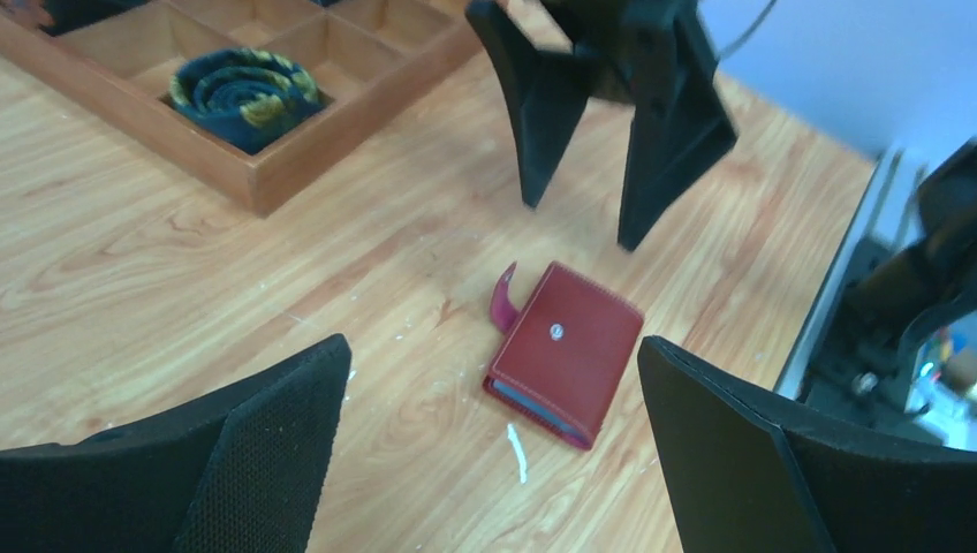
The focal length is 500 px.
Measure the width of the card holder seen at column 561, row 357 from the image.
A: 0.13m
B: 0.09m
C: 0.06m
B
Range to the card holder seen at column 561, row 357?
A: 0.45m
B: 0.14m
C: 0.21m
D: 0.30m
D
